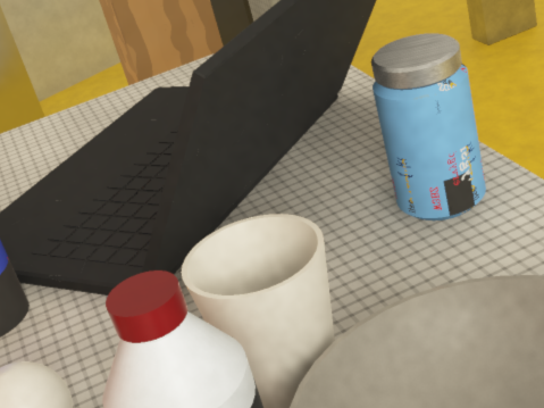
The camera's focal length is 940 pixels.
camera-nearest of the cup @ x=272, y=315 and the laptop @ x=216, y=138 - the cup
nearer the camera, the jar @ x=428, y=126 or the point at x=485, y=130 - the jar @ x=428, y=126
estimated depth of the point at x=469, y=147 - 611 millimetres
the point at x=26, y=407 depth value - 499 millimetres
